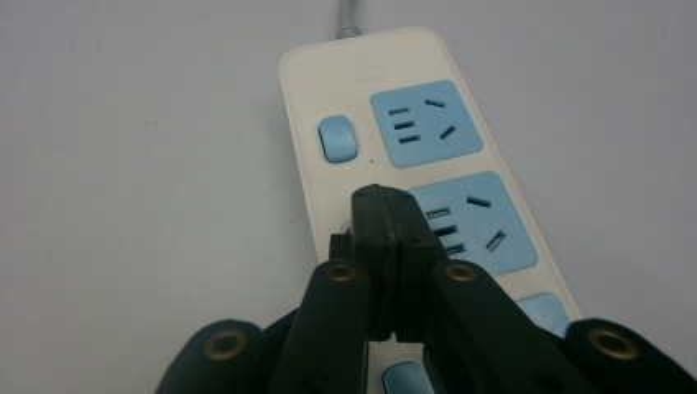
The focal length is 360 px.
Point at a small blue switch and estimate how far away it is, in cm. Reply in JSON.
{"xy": [337, 138], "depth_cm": 12.6}
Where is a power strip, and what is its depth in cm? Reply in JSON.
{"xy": [329, 86], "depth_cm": 13.9}
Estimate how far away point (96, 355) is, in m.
0.125
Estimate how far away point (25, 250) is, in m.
0.142
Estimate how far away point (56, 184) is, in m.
0.154
